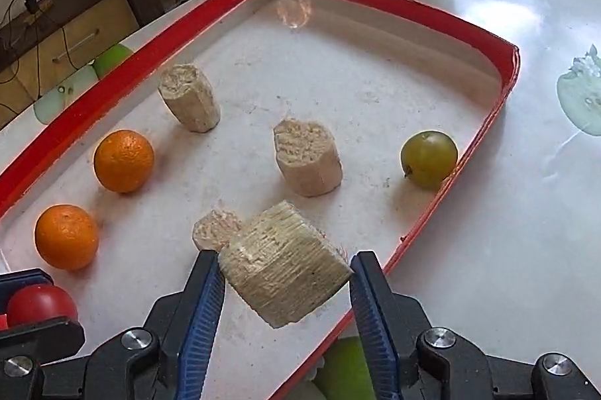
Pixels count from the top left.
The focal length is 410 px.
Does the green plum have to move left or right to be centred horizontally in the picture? left
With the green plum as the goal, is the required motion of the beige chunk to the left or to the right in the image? right
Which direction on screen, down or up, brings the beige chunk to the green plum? up
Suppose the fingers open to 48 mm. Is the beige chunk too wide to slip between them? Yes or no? no
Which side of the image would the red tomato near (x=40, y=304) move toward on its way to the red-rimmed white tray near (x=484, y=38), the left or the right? right
